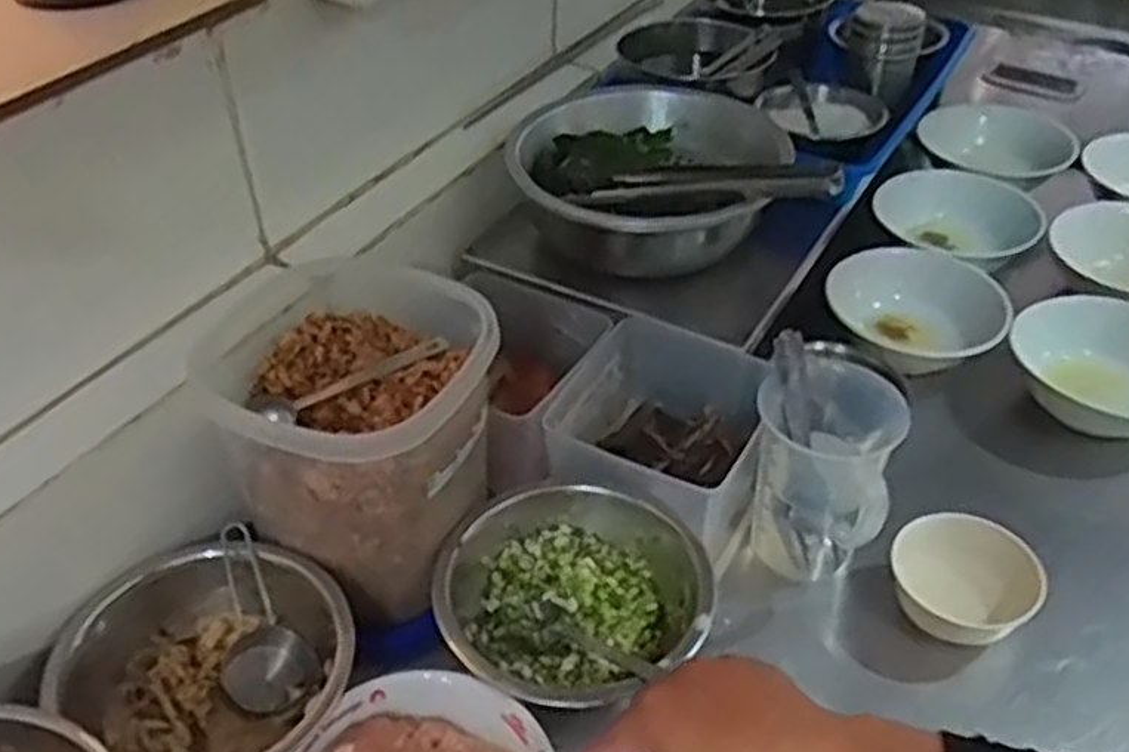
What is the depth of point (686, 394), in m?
0.667
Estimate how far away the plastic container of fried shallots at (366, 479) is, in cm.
64.9
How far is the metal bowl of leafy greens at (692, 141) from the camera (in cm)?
79.4
